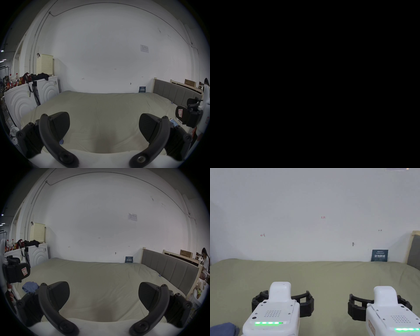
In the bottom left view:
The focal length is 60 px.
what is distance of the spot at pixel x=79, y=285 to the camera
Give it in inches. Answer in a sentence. Along the camera's viewing axis, the spot at pixel x=79, y=285 is 19.5 in out.
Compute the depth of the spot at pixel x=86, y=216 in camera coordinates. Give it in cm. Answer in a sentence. From the viewpoint of this photo, the spot at pixel x=86, y=216 is 107.9 cm away.
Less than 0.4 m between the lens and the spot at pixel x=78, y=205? No
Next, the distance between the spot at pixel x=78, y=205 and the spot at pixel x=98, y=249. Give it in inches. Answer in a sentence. A straight line from the spot at pixel x=78, y=205 to the spot at pixel x=98, y=249 would be 41.8 in long.
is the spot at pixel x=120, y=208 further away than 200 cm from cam No
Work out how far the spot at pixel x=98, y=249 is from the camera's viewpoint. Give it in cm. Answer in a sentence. The spot at pixel x=98, y=249 has a depth from the camera of 120.2 cm.
